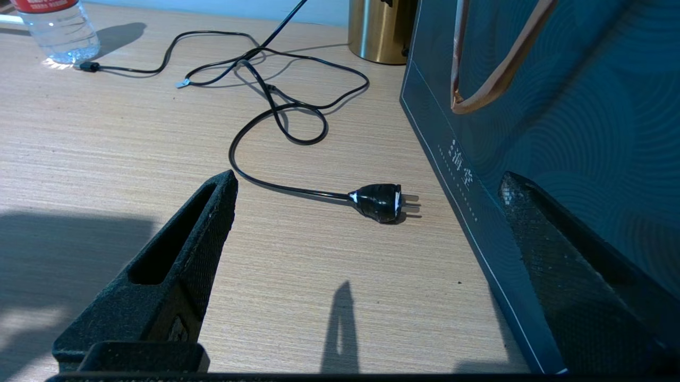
Compared with the dark gift bag seen at (558, 132), is point (391, 170) farther from the camera?
yes

Looking at this photo, is point (52, 116) or the two-pin plug seen at (378, 201) farther from where the picture was taken?
point (52, 116)

What's the 3D distance the two-pin plug seen at (378, 201) to point (534, 355)? A rough figure will do.
0.15 meters

Say how far the dark gift bag seen at (558, 132) is from point (289, 155). A rough figure will do.
0.24 meters

How much distance separates the camera from point (289, 155)? A rough figure will do.
0.35 meters

How far does point (649, 47) lie from the point of view of this shot? A rough figure will do.
0.13 meters

Along the viewing direction, how far away is point (534, 355)? A rough figure will do.
0.22 meters

Which one is farther, camera-wise: point (161, 205) or point (475, 338)?
point (161, 205)

